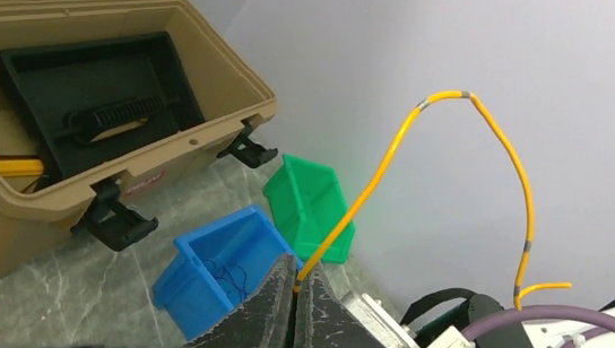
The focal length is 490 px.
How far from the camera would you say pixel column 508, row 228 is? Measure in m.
0.81 metres
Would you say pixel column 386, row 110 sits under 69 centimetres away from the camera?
no
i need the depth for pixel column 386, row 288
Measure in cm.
94 centimetres
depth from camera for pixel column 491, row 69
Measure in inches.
30 inches
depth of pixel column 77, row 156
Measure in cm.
65 centimetres
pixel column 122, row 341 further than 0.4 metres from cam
yes
